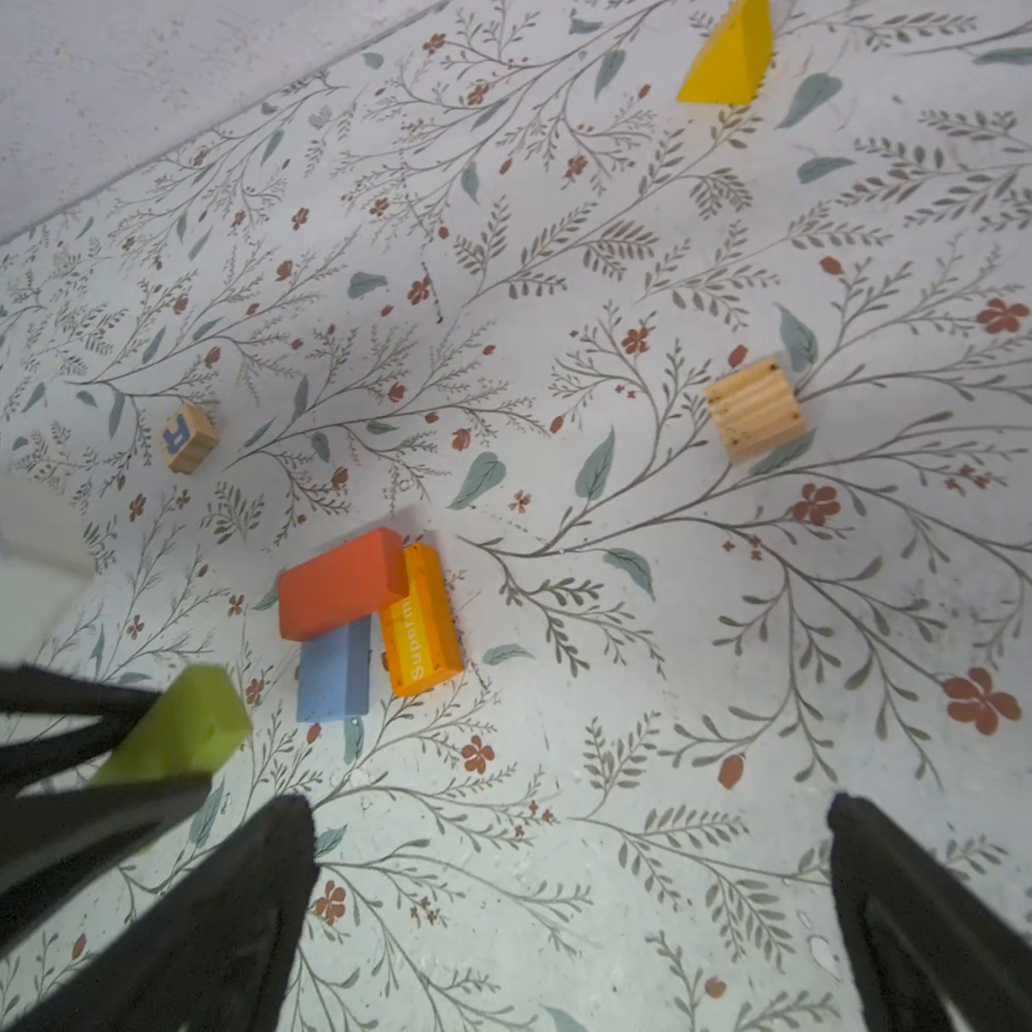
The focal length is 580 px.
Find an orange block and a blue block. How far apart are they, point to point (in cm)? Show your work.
Orange block: pixel (351, 582), depth ≈ 25.3 cm
Blue block: pixel (334, 672), depth ≈ 26.1 cm
Offset across the image ≈ 4.1 cm
Depth offset = 26.1 - 25.3 = 0.8 cm
Distance = √(offset across the image² + depth offset²) = √(4.1² + 0.8²) = 4.2 cm
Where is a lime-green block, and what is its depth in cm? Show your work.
Location: (191, 733)
Edges: (145, 716), (211, 773)
Size in the image = √((211 - 145)² + (773 - 716)²) = 87 px
Actual size ≈ 3.1 cm
Distance from the camera = focal length × actual size / size in the image = 580 × 3.1 / 87 = 20.7 cm
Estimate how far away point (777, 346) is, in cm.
23.8
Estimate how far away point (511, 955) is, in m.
0.211
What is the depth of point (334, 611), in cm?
25.1
